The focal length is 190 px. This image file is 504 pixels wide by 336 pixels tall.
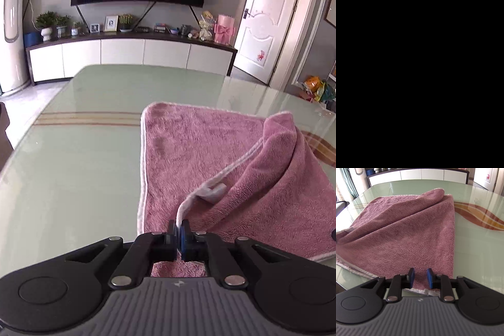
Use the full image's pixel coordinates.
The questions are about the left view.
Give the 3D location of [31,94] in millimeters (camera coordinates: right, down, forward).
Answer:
(-1338, -739, 1472)

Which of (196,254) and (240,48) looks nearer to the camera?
(196,254)

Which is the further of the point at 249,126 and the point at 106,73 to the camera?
the point at 106,73

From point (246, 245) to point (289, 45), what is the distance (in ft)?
8.379

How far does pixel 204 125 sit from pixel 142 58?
1.466 meters

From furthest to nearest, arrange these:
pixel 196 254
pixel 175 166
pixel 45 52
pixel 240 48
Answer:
1. pixel 240 48
2. pixel 45 52
3. pixel 175 166
4. pixel 196 254

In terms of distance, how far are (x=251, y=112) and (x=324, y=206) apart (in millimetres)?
292

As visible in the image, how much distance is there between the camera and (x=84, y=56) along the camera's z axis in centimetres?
144.6

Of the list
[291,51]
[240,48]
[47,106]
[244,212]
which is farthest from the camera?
[240,48]

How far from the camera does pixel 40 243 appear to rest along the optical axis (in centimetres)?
18.1

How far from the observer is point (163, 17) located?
1.463 meters

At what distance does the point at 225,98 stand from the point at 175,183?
12.92 inches

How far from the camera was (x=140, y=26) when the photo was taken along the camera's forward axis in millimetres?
1530

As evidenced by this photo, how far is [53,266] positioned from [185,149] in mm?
269

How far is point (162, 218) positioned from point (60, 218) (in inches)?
5.00

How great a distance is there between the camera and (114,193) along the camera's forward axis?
9.56 inches

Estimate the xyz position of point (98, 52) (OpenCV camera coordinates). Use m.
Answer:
(-0.622, -1.030, 1.427)

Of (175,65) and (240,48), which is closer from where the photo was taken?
(175,65)

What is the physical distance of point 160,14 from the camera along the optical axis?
1.444 metres

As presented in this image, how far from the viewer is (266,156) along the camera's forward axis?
27.8 centimetres

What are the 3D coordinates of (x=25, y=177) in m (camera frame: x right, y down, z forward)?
(-0.220, 0.011, 0.240)

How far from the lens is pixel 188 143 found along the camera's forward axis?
1.056ft

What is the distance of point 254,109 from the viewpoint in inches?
18.19
